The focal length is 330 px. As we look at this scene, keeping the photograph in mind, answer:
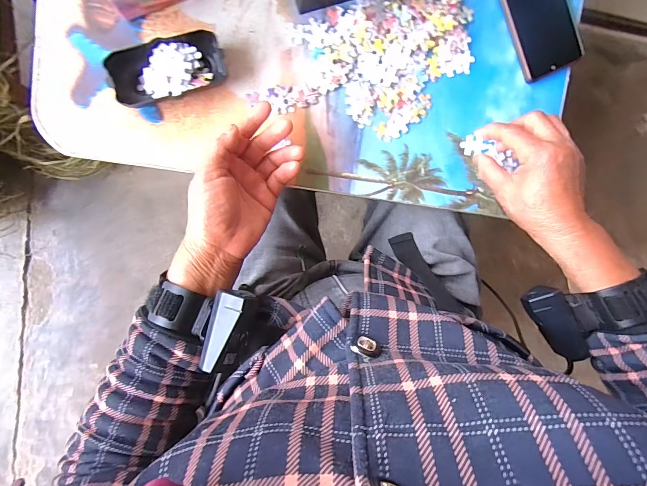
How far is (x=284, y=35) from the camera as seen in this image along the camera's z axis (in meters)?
0.35

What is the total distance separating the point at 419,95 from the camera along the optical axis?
37.9 centimetres

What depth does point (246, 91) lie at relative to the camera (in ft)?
1.16

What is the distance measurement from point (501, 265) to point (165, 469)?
0.97 meters

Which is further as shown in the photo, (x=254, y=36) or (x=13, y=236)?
(x=13, y=236)

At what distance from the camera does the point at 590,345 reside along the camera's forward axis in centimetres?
30.9

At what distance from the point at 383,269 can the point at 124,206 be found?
0.69 metres

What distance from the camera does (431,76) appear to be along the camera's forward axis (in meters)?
0.38

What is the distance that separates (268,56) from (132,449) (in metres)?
0.39

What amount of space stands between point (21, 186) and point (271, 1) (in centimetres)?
73.4

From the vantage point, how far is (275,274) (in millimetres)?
402

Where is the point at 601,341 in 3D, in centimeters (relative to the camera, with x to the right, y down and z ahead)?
(25.2, 8.9, 29.9)

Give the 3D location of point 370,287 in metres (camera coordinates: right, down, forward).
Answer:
(0.049, 0.046, 0.345)

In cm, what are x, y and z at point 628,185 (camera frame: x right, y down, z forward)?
(91.5, -17.3, 99.2)

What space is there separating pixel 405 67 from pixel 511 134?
137 millimetres

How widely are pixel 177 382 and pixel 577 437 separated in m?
0.28

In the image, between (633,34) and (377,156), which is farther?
(633,34)

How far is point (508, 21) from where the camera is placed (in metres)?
0.38

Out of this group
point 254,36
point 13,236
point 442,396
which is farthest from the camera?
point 13,236

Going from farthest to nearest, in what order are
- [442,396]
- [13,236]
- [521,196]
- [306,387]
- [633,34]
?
[633,34]
[13,236]
[521,196]
[306,387]
[442,396]

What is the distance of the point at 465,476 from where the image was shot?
154 mm

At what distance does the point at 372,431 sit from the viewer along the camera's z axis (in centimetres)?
17.3

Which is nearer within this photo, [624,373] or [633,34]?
[624,373]
